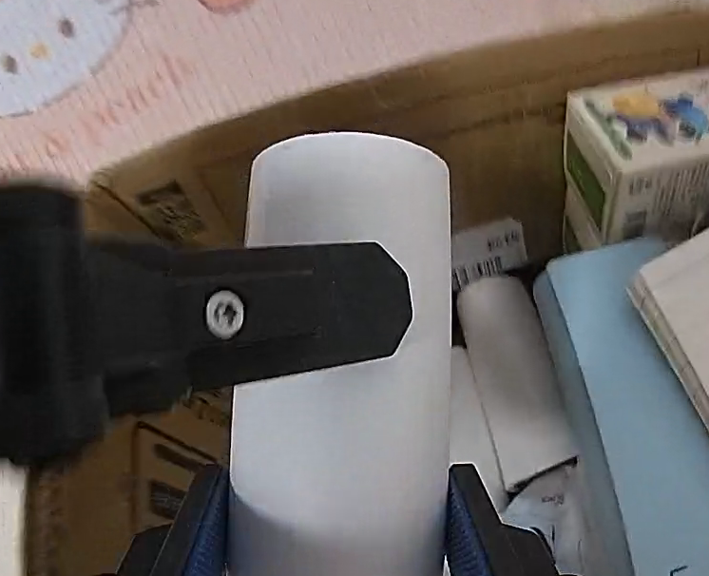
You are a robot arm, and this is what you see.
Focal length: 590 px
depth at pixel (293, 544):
0.098 meters
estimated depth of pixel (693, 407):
0.174 meters
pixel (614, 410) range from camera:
0.184 meters
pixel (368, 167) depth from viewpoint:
0.108 meters
